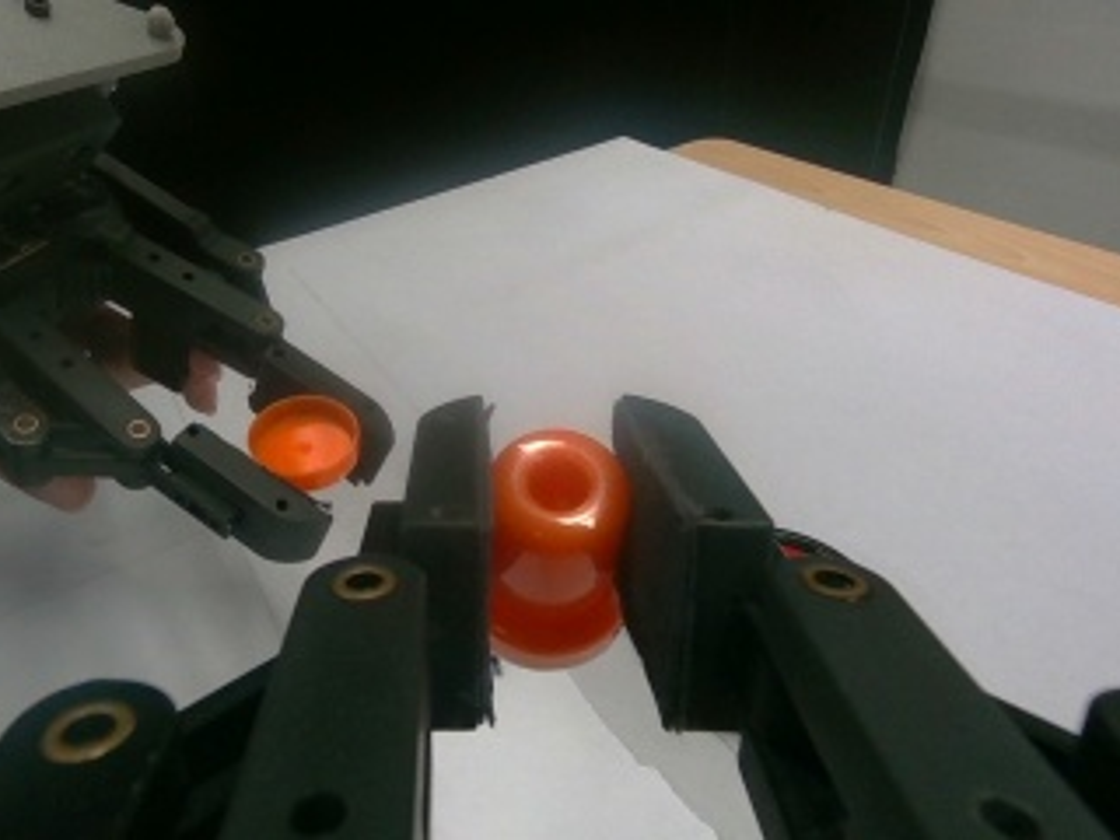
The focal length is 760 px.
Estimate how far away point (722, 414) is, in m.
0.317
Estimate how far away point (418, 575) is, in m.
0.071
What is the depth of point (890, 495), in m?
0.271
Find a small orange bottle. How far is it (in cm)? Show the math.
Location: (554, 544)
Edges: (556, 667), (563, 433)
Size in pixels = √((563 − 556)² + (667 − 433)²) = 234 px
Physical size ≈ 2.9 cm
Depth = focal length × physical size ÷ size in pixels = 760 × 2.9 ÷ 234 = 9.4 cm
